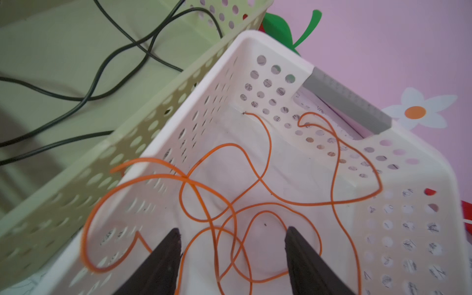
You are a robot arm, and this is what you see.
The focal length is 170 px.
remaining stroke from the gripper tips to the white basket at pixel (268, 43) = 9 cm
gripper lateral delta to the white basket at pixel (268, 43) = 3 cm right
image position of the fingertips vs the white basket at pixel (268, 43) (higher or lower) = lower
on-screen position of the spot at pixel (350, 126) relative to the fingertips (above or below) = above
